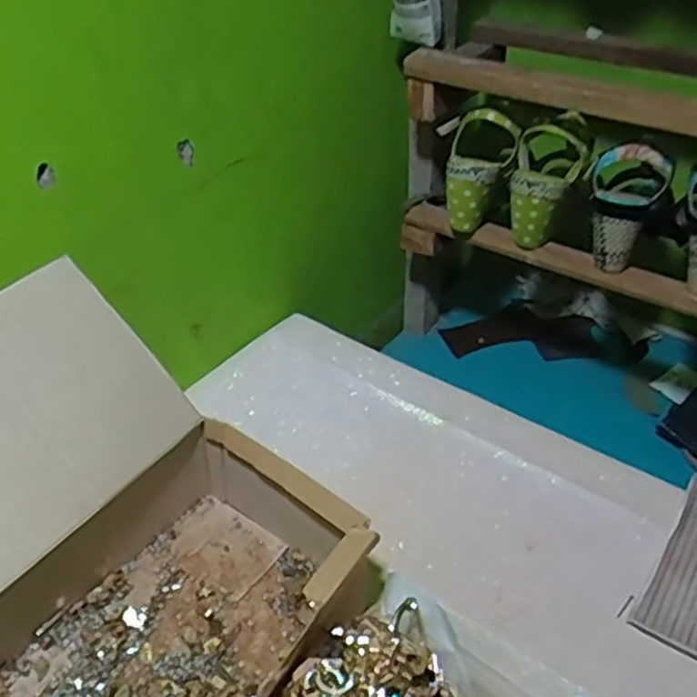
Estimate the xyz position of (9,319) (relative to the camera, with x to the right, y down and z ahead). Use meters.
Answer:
(-0.279, -0.024, 0.597)

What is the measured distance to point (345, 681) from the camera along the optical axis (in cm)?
47.8

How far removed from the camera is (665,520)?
0.679 m

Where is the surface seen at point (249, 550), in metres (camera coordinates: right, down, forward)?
(-0.091, 0.185, 0.664)

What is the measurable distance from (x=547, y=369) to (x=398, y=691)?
65.5cm

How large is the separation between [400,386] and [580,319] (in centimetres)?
45.3

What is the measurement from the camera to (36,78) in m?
0.562

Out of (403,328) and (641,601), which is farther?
(403,328)

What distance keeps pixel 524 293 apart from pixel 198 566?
0.734 meters

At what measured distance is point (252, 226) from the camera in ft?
2.746

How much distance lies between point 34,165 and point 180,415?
23.8 cm

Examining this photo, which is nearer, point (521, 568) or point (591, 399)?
point (521, 568)

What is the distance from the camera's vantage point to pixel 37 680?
1.883ft

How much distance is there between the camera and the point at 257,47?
73.8 cm

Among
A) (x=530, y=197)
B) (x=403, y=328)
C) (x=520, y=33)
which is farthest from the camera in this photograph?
(x=403, y=328)

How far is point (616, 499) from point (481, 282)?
1.892 feet

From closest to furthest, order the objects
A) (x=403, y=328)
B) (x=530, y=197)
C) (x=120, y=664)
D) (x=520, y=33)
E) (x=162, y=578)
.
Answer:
(x=120, y=664) < (x=162, y=578) < (x=530, y=197) < (x=520, y=33) < (x=403, y=328)

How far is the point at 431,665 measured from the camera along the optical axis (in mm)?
529

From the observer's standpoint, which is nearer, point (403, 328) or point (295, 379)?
point (295, 379)

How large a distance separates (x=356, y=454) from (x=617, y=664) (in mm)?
300

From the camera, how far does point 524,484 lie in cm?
71.2

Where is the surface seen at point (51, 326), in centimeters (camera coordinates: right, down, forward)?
(-25.0, -1.9, 60.9)

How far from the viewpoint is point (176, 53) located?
66.7 centimetres
